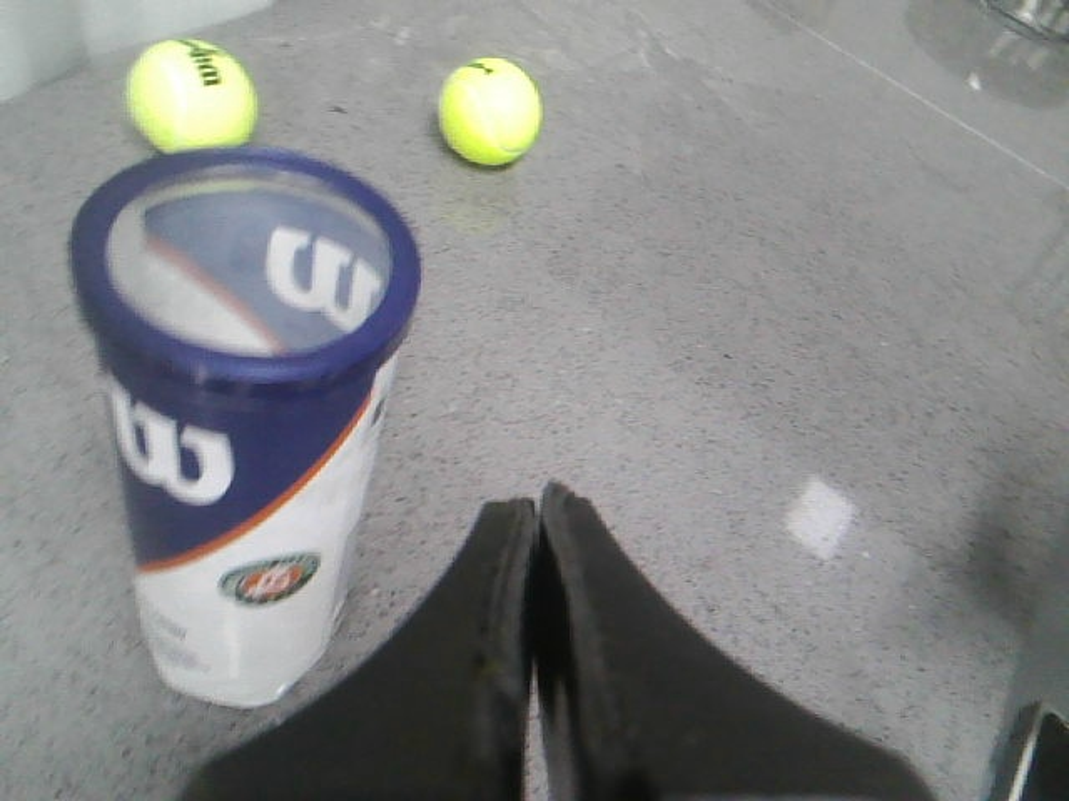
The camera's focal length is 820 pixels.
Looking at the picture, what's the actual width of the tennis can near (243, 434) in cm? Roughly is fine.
6

